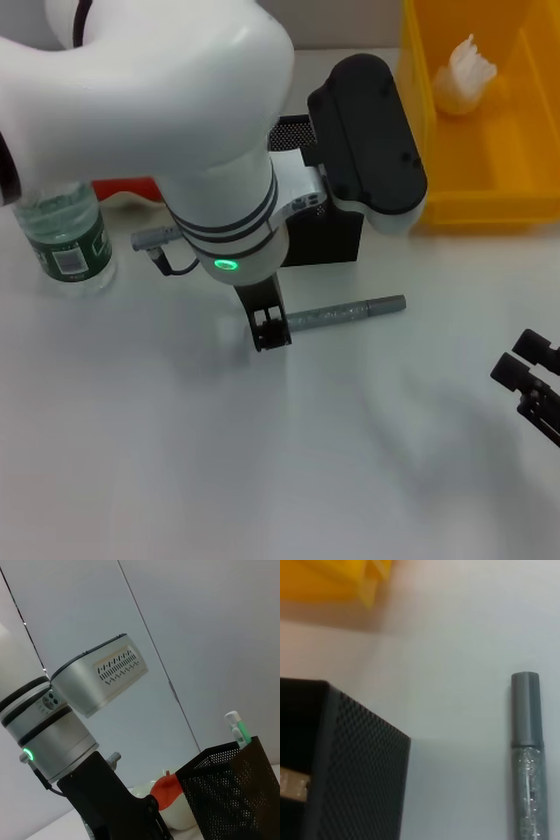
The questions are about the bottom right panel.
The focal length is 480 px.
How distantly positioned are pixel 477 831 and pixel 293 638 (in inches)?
5.08

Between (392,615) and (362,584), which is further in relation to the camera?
(392,615)

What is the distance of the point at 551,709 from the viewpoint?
0.696ft

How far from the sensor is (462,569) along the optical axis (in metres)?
0.23

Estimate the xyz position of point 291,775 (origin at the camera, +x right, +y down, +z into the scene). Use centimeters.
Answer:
(-5.4, 3.2, 20.2)

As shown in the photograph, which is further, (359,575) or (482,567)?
(482,567)

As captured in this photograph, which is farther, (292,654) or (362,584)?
(292,654)

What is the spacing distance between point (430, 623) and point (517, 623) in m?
0.04

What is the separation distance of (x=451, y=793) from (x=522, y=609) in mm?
90

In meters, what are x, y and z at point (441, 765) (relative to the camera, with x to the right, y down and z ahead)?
(0.010, 0.030, 0.217)

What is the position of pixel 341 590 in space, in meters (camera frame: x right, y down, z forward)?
(-0.034, -0.047, 0.210)

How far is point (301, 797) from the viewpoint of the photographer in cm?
20.1

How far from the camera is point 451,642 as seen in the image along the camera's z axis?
0.23 meters

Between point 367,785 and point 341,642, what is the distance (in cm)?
8.7

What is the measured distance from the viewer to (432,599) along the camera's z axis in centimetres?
23.4

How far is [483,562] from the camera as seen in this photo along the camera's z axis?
0.23m

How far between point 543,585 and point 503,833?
11.3cm

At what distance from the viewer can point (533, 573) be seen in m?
0.23

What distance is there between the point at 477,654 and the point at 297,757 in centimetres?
9.7

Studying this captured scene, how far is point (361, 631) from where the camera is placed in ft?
0.78

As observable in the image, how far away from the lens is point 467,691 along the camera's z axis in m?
0.22
